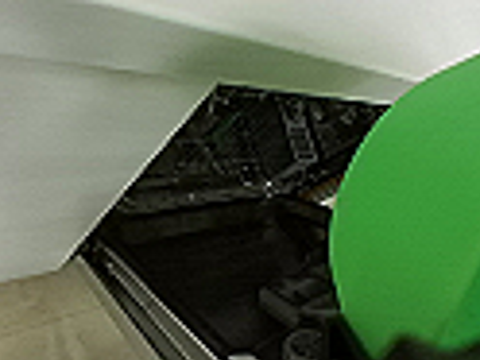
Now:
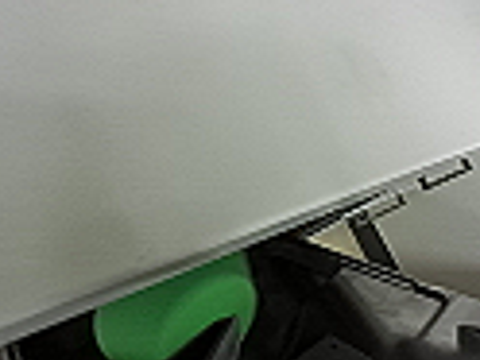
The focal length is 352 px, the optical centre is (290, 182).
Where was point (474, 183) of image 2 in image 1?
hidden
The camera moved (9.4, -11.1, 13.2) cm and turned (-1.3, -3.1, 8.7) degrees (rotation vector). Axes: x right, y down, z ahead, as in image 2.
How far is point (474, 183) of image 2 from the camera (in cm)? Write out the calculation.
In image 1: hidden, so can't triangulate
Estimated depth ≈ 88.9 cm
